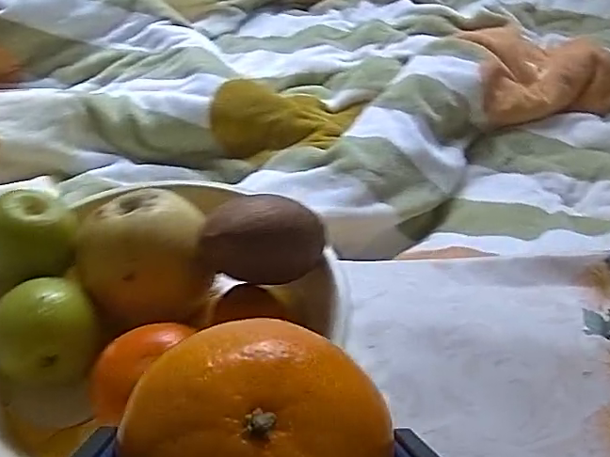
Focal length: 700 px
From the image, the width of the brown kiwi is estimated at 0.054 metres.
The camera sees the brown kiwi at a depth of 0.303 metres.
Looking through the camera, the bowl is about 0.315 metres away.
